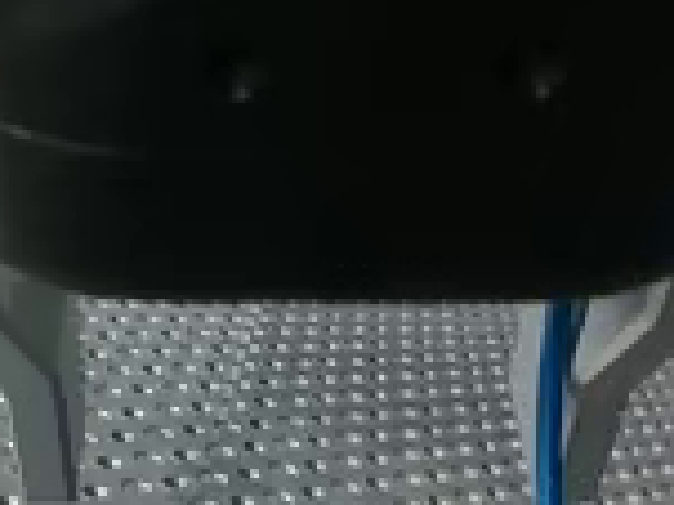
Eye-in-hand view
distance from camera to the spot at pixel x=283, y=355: 51.1 cm
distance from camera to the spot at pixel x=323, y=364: 51.4 cm
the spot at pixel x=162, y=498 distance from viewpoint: 36.8 cm
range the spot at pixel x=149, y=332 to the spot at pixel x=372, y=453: 9.9 cm
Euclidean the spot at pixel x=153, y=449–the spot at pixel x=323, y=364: 12.8 cm
